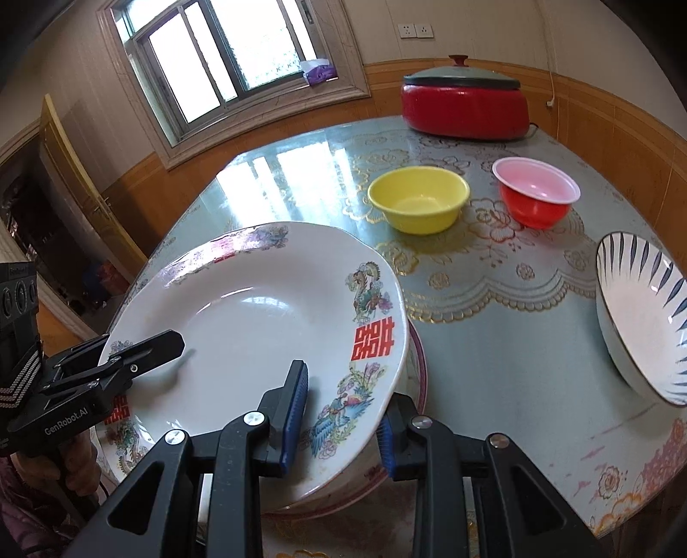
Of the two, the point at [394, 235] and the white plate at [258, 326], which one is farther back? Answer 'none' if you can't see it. the point at [394, 235]
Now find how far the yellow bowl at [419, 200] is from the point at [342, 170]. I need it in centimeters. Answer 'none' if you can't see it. about 20.1 cm
